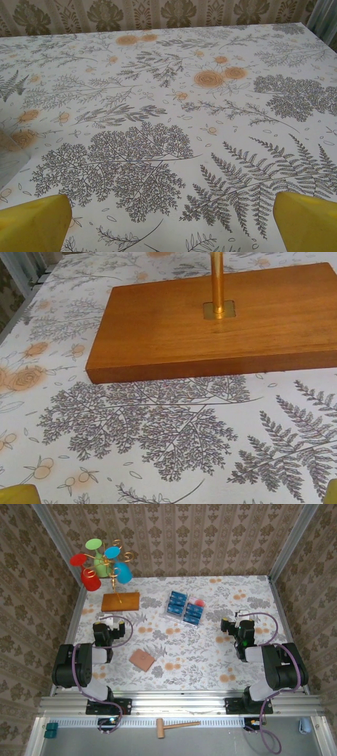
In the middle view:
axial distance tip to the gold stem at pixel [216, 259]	158 mm.
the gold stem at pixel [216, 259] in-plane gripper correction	Right 26 mm; up 68 mm.
